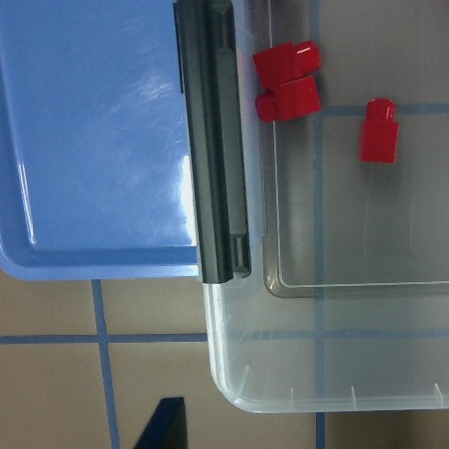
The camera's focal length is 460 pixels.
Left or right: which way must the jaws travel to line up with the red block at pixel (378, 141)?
Right.
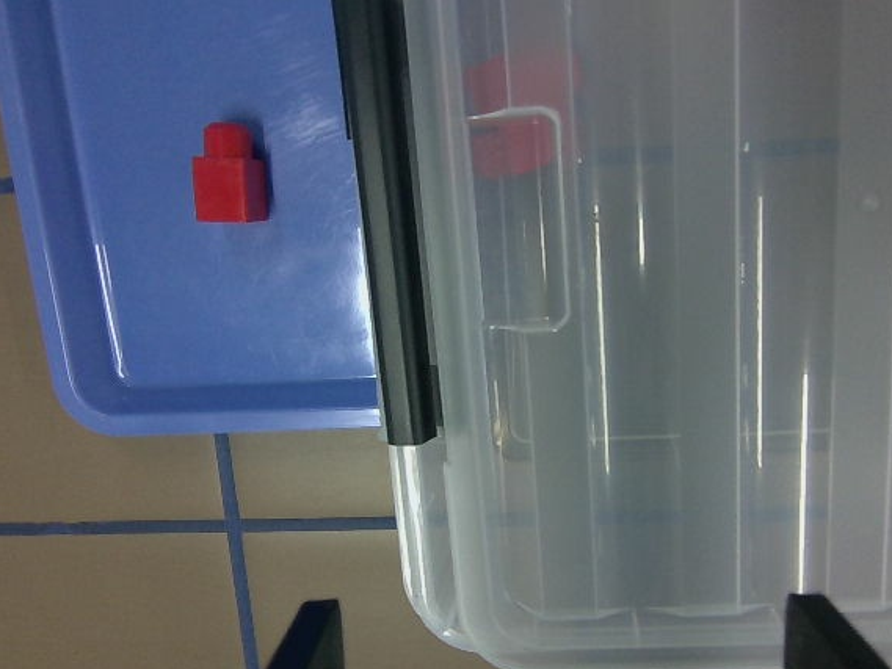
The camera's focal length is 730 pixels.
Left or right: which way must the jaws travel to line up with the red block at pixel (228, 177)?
Left.
